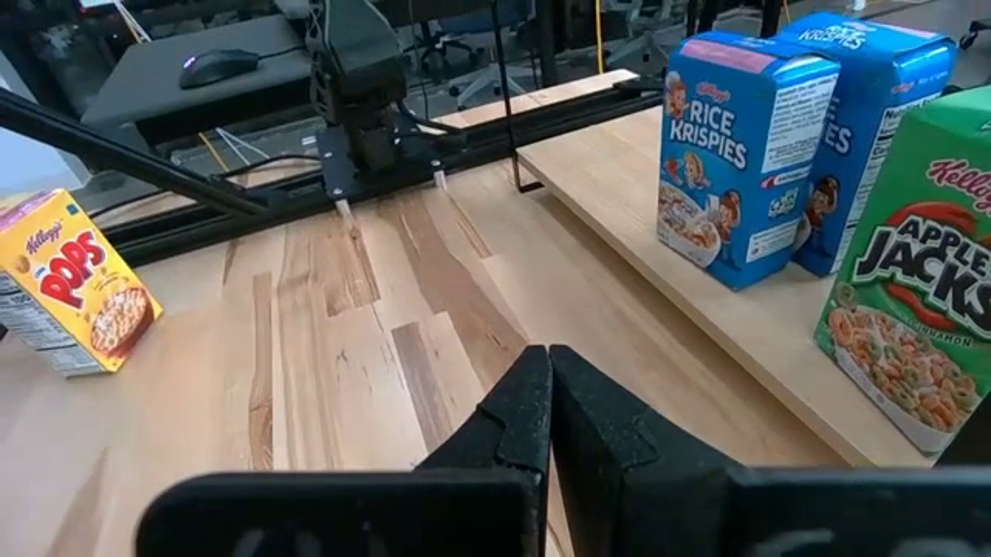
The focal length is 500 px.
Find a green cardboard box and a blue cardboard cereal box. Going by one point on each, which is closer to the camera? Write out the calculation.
Green cardboard box: pixel (914, 302), depth: about 18.9 cm
Blue cardboard cereal box: pixel (730, 155), depth: about 26.0 cm
Depths: 18.9 < 26.0
Answer: green cardboard box
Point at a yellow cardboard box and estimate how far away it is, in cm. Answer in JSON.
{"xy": [70, 279], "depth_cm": 35.0}
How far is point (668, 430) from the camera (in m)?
0.067
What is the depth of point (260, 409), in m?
0.329
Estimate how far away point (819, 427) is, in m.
0.225
